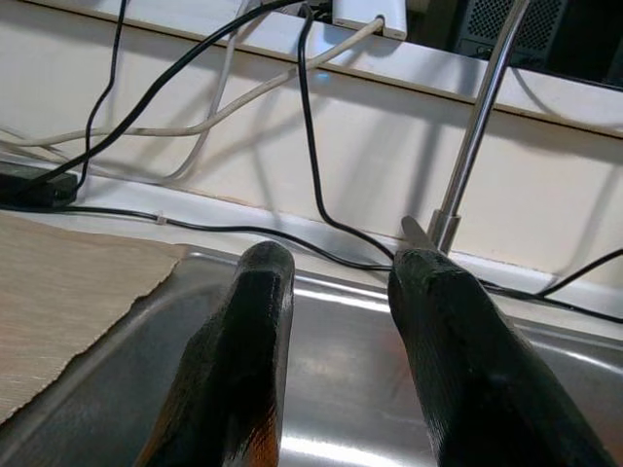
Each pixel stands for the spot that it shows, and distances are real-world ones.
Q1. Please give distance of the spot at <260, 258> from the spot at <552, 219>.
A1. 463 millimeters

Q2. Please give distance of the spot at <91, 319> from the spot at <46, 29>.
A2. 359 millimeters

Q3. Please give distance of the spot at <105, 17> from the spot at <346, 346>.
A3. 420 millimeters

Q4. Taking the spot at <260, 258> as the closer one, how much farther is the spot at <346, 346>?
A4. 285 millimeters

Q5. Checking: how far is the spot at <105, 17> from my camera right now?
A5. 400 millimeters

